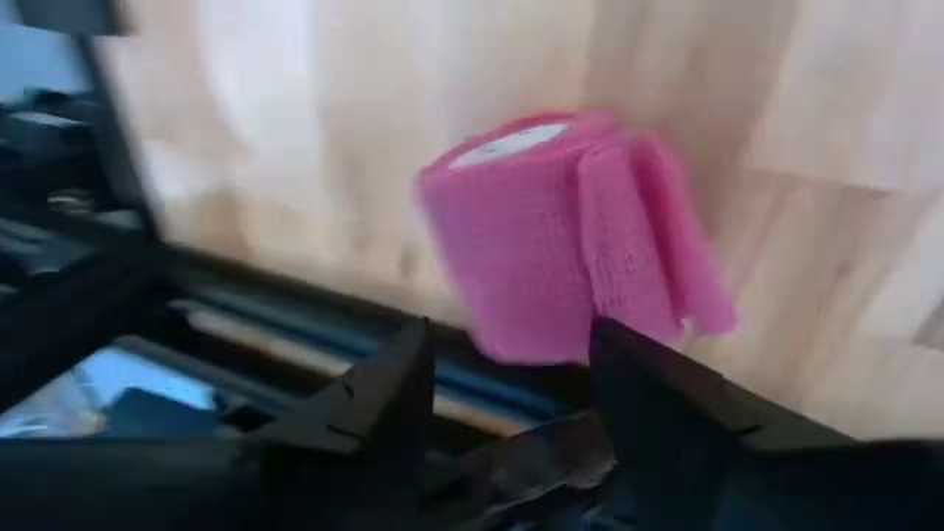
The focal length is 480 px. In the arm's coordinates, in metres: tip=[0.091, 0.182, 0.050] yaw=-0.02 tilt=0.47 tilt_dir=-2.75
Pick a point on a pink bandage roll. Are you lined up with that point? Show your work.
Pink bandage roll: at (553, 238)
Going straight down, the gripper lands at: (532, 315)
Gap right in the picture ≈ 0.004 m
Gap up in the picture ≈ 0.022 m
Picture right, in the arm's axes = (cos(yaw), sin(yaw)) = (cos(-0.02), sin(-0.02)) = (1.000, -0.020)
Picture up, in the arm's axes = (-sin(yaw), cos(yaw)) = (0.020, 1.000)
Move = gap right × picture right + gap up × picture up = 0.004 × (1.000, -0.020) + 0.022 × (0.020, 1.000) = (0.004, 0.022) m
Goal = tip + move = (0.091, 0.182) + (0.004, 0.022) = (0.095, 0.204) m
Length of the move = √(0.004² + 0.022²) = 0.022 m
Lined up (within 0.02 m)? 0.022 ≥ 0.02, so no
